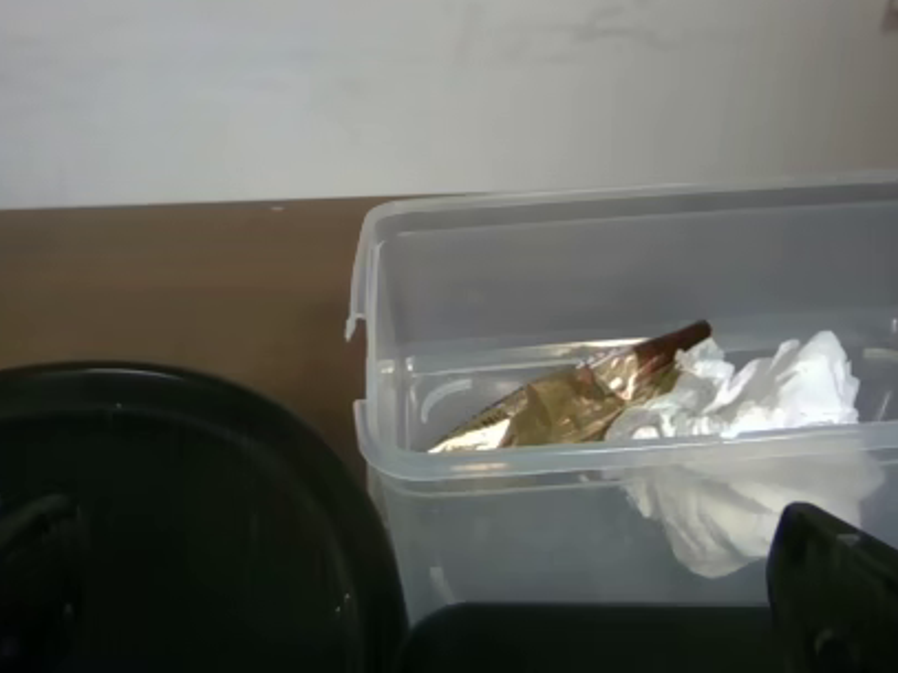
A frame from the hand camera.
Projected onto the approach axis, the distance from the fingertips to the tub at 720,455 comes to 0.089 metres.
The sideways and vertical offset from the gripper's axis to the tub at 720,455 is 0.082 metres right and 0.058 metres down.
